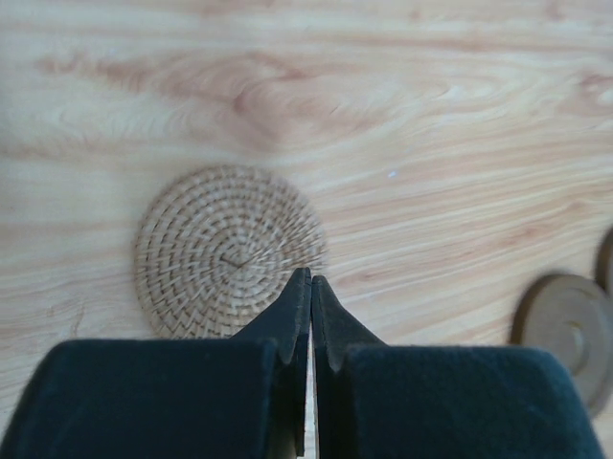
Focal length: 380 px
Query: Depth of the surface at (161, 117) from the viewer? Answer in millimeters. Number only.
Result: 183
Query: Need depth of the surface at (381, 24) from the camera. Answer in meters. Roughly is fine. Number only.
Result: 0.24
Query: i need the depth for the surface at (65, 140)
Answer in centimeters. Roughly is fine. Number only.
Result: 17
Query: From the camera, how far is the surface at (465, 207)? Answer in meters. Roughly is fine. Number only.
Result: 0.25
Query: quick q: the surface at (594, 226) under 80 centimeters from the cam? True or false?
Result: true
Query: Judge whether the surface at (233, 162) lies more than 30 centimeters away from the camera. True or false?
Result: false
